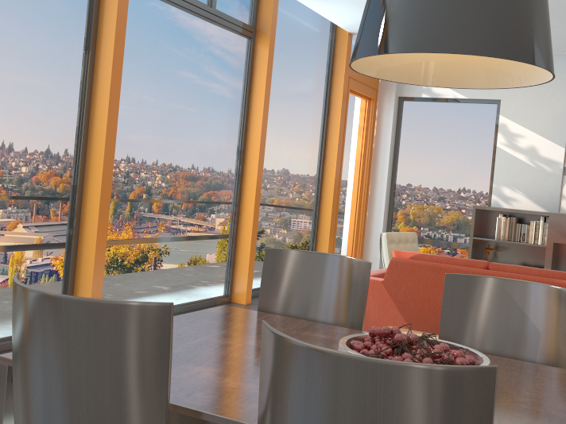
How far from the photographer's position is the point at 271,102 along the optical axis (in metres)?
7.44

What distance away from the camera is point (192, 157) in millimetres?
6258

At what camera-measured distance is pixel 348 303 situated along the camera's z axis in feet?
9.41

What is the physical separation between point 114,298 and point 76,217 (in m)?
0.82

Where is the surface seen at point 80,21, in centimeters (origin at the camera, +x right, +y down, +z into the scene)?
(-141, -132, 488)

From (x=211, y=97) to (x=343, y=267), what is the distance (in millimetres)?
3834

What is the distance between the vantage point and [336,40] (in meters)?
8.66

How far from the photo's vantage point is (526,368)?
91.7 inches

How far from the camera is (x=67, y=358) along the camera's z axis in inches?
60.9

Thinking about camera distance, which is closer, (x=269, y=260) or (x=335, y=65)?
(x=269, y=260)

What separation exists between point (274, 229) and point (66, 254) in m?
3.15

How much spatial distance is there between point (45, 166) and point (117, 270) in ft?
3.68

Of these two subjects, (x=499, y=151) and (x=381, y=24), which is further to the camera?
(x=499, y=151)

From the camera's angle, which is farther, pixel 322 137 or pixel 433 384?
pixel 322 137

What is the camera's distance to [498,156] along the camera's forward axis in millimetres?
9172

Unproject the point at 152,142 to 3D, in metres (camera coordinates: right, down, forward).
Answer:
(-1.06, -0.57, 5.73)

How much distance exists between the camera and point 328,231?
8.71m

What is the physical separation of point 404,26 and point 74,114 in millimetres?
3627

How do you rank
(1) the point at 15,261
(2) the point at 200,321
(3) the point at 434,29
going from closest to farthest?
(3) the point at 434,29 < (2) the point at 200,321 < (1) the point at 15,261

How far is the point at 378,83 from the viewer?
9.73m

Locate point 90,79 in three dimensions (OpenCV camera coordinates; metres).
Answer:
(-1.36, -0.94, 4.98)

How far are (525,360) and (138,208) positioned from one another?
375cm

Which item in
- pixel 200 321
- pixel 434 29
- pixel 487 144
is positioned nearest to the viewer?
pixel 434 29
